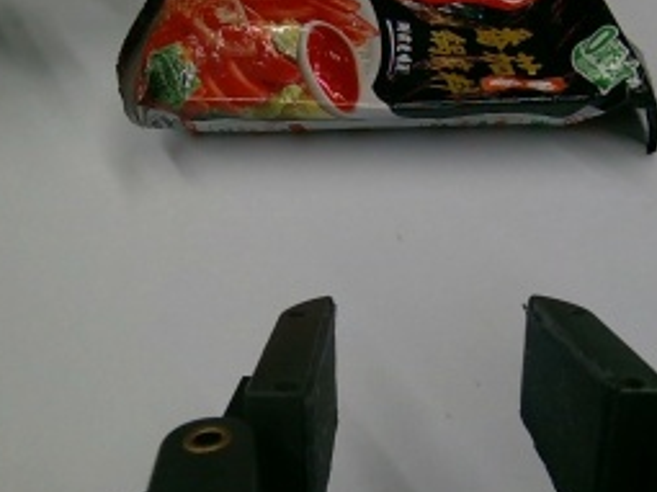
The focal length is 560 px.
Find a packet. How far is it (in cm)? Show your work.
Position in the image: (240, 63)
Edges: (122, 49), (647, 73)
Size in the image = sqrt((647 - 122)**2 + (73 - 49)**2) = 526 px
Actual size ~ 20.1 cm
Distance from the camera = focal length * actual size / size in the image = 560 * 20.1 / 526 = 21.4 cm
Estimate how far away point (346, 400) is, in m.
0.16
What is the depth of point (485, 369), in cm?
16.5
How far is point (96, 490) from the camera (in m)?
0.15
